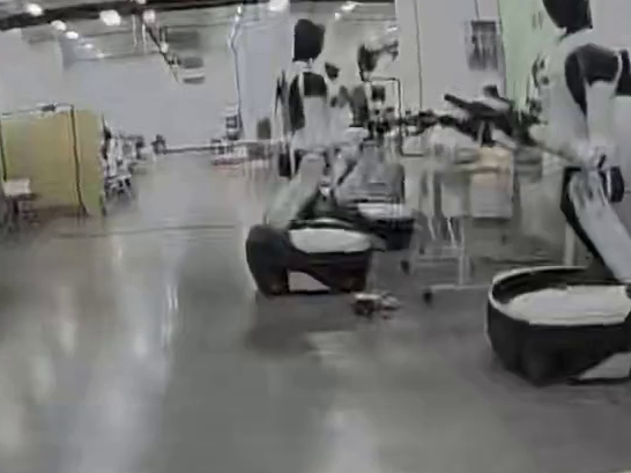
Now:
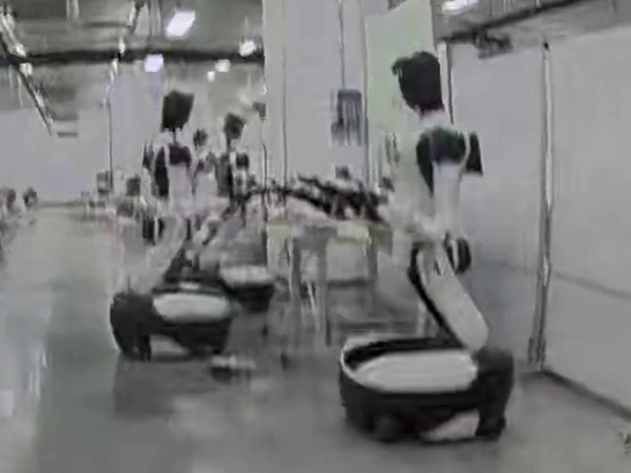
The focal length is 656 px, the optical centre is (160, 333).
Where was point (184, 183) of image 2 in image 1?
[319, 115]
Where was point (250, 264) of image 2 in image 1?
[388, 201]
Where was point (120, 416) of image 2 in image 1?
[257, 352]
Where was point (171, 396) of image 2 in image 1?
[310, 332]
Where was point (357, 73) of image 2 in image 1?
[491, 2]
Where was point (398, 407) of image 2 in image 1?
[549, 345]
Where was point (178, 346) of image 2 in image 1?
[317, 281]
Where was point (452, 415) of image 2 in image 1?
[605, 354]
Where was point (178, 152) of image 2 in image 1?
[313, 81]
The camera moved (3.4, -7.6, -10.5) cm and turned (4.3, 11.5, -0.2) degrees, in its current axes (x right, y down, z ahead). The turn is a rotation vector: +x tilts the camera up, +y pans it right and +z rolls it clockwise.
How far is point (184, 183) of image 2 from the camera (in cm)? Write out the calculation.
Match in image 1: (319, 115)
Lens distortion: too large to triangulate
Depth ~ 365.6 cm
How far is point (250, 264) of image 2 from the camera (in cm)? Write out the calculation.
Match in image 1: (388, 201)
Lens distortion: too large to triangulate
Depth ~ 506.5 cm
